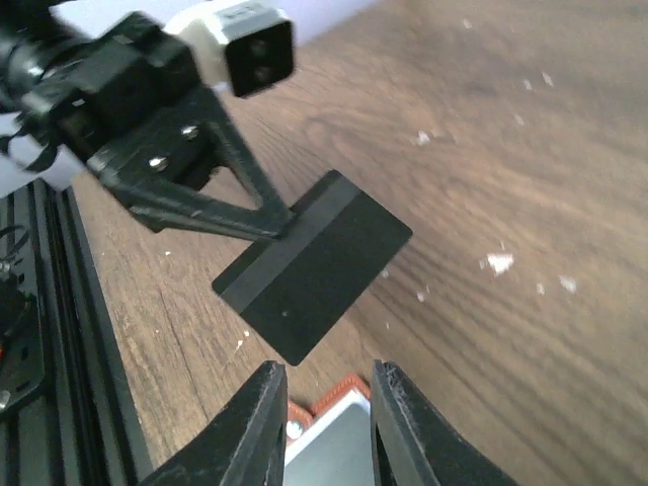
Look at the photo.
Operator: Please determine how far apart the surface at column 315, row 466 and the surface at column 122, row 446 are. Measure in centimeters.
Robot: 14.3 centimeters.
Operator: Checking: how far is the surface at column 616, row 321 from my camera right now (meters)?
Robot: 0.222 meters.
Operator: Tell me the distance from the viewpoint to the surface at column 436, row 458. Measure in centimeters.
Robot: 5.5 centimeters.
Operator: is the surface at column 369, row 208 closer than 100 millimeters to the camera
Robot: No.
